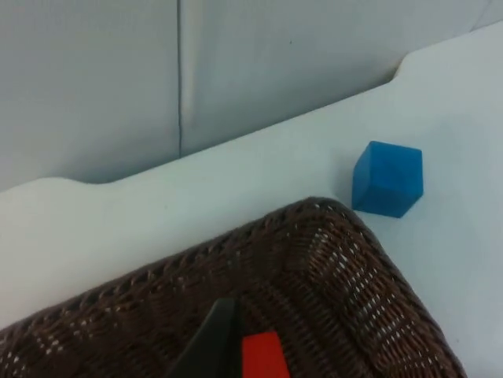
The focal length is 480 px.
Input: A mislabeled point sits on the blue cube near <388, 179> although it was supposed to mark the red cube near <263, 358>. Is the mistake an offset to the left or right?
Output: right
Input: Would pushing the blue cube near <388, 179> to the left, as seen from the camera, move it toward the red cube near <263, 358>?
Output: yes
